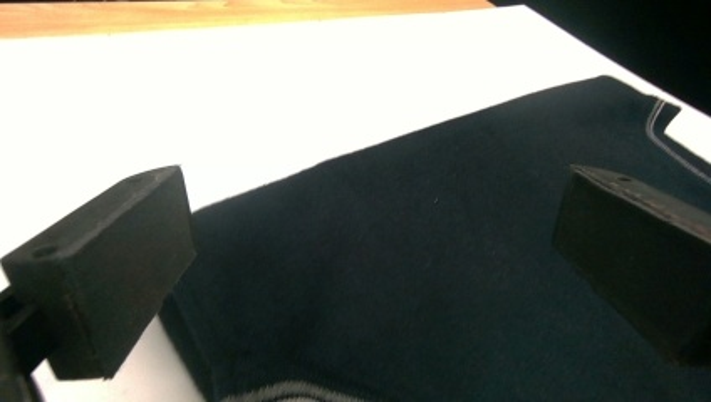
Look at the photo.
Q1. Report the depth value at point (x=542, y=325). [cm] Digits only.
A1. 20.0

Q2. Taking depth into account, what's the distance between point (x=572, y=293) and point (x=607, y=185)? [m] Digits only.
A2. 0.175

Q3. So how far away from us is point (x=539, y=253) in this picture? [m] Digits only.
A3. 0.235

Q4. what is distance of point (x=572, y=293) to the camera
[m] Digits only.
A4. 0.219

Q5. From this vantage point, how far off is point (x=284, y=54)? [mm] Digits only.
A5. 331

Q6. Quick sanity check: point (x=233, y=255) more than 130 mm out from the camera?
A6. Yes

